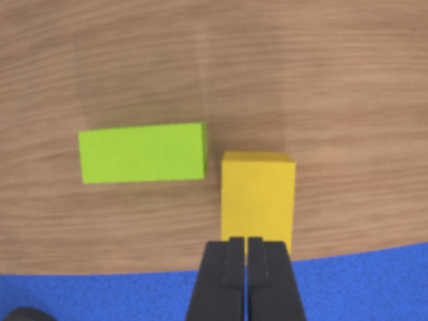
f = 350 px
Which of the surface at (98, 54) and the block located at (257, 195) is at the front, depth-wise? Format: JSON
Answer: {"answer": "block located at (257, 195)"}
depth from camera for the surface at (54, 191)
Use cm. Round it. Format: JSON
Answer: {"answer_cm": 28}
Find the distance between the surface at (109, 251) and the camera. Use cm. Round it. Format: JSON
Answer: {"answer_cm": 28}
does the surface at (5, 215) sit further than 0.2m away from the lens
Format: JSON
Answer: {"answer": true}
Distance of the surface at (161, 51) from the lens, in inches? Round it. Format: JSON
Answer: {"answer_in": 10}
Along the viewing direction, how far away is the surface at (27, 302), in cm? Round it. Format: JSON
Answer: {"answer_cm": 30}
